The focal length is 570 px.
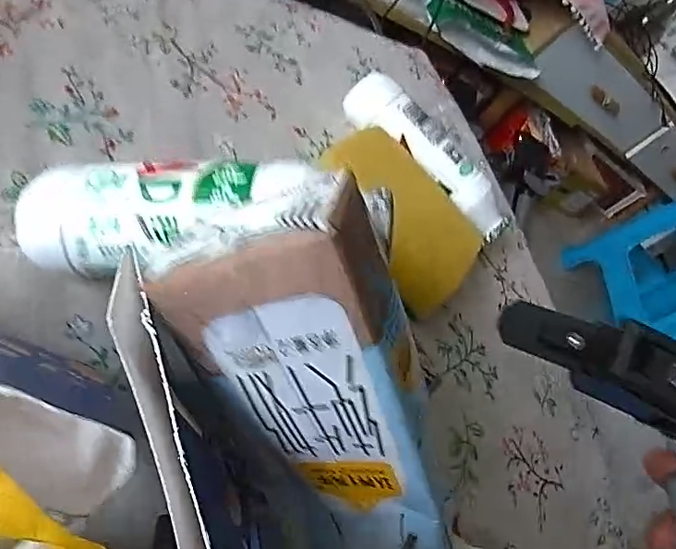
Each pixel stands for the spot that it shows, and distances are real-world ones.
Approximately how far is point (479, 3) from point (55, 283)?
37.11 inches

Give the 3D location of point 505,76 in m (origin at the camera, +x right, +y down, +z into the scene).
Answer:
(0.330, -0.385, 1.009)

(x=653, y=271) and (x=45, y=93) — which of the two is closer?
(x=45, y=93)

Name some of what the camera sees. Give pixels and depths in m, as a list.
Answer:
- yellow sponge (414, 220): 0.264 m
- light blue carton (312, 404): 0.122 m
- white bottle (137, 210): 0.153 m

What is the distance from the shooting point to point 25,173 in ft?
0.613

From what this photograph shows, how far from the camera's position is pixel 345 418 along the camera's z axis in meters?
0.123

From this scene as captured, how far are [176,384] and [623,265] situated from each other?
118.0cm

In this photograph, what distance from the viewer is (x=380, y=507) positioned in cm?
13.7

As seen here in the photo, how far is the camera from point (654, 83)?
1110 mm

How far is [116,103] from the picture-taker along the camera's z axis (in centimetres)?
23.2

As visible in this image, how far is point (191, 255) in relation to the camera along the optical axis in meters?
0.111

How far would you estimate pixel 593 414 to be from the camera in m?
0.348

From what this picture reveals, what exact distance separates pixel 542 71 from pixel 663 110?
1.294ft

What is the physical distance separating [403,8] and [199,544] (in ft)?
2.902

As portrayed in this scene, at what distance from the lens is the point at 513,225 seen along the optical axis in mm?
394

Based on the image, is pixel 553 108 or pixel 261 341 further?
pixel 553 108

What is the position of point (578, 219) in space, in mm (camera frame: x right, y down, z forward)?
(633, -166, 1390)

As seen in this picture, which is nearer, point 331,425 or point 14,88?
point 331,425
